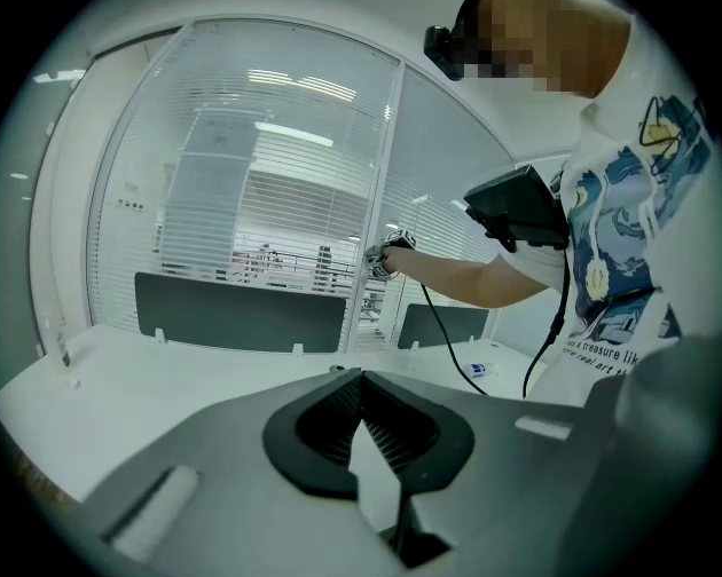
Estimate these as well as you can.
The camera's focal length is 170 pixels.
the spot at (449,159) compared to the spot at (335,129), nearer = The spot at (335,129).
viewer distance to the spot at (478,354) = 86.5 centimetres.
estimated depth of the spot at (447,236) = 82.4 centimetres.
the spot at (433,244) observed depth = 79.8 centimetres.
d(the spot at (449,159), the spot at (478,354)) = 111.7 centimetres.
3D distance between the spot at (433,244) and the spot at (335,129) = 67.0 centimetres.
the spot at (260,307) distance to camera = 53.7 centimetres.
